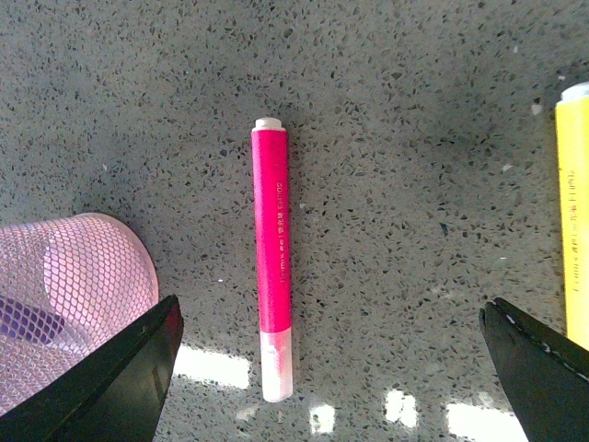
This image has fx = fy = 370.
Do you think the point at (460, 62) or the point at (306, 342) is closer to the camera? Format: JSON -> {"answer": "point at (460, 62)"}
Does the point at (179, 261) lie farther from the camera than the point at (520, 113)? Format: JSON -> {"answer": true}
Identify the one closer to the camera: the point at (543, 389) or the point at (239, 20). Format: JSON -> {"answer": "point at (543, 389)"}
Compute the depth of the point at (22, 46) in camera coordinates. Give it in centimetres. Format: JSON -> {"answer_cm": 21.3}
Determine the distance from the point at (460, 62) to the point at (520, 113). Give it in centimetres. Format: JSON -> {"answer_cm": 3.1}
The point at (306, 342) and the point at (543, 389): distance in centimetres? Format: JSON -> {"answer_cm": 11.6}
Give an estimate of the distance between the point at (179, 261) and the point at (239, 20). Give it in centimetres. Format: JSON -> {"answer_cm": 12.4}
